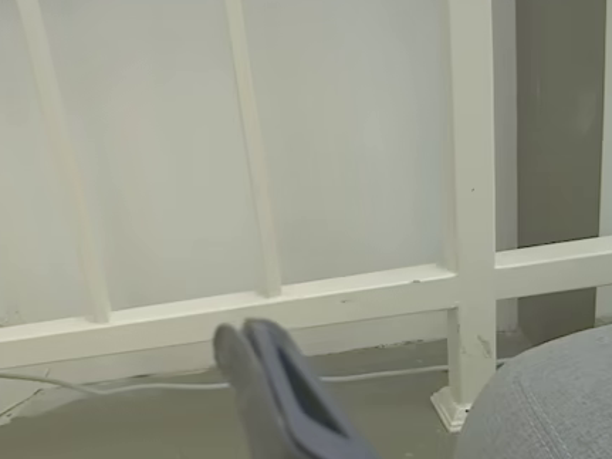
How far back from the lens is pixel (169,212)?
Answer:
39.8in
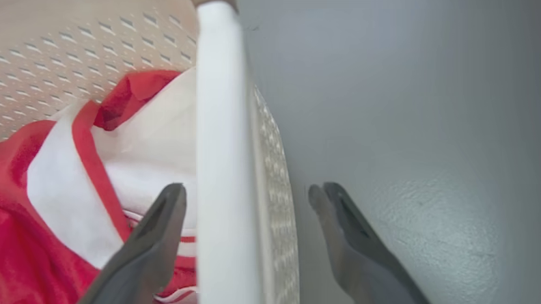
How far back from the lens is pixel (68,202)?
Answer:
7.0in
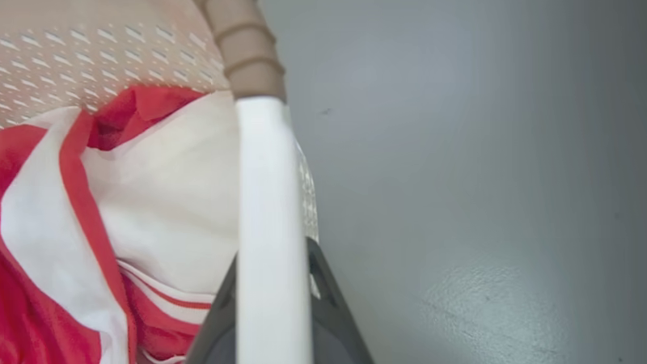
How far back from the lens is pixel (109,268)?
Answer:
6.1in
